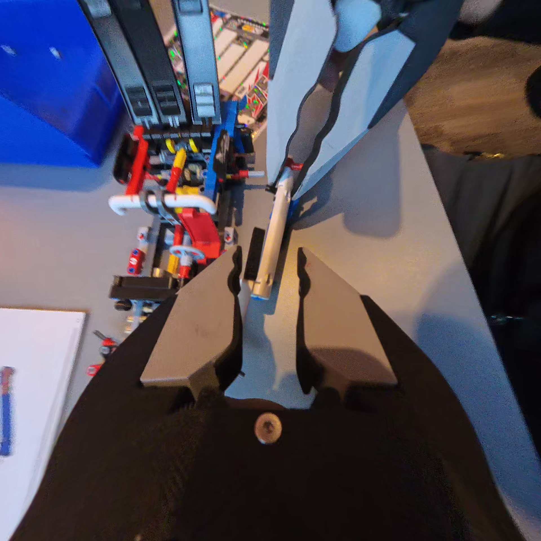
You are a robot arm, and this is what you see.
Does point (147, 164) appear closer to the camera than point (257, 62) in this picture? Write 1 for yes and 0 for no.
1
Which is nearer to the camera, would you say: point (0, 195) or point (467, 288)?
Point (467, 288)
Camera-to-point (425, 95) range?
106.6 cm
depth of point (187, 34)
15.3 cm
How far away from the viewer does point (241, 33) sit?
28.6 cm
